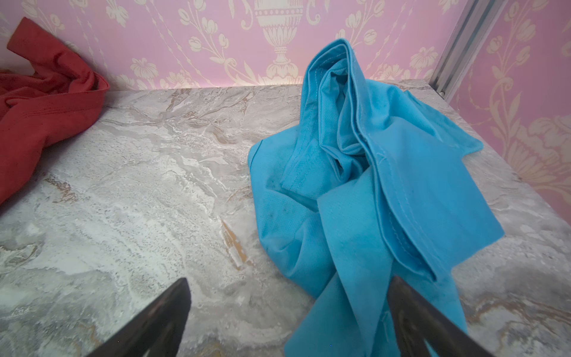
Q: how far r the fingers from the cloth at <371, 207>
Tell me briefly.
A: My estimate: 76 mm.
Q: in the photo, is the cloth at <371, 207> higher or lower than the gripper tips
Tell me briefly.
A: The cloth at <371, 207> is higher in the photo.
